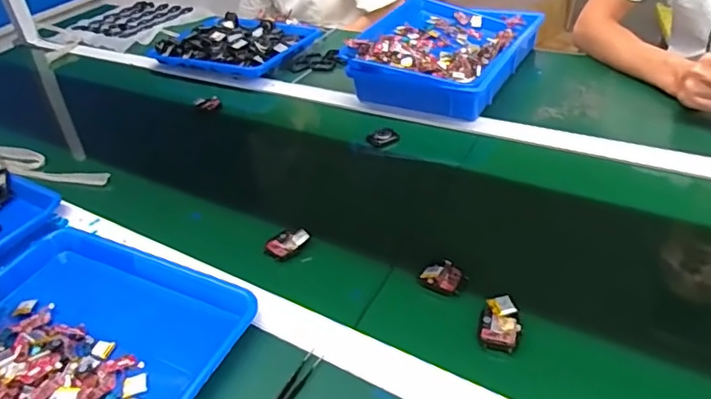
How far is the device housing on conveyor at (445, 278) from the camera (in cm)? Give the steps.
Opposite edges: (418, 278), (465, 278)
Real span ≈ 5.2 cm
Apparent span = 465 - 418 = 47 px
Focal length ≈ 540 px
Distance from the camera = focal length * real span / apparent span = 540 * 5.2 / 47 = 59.7 cm
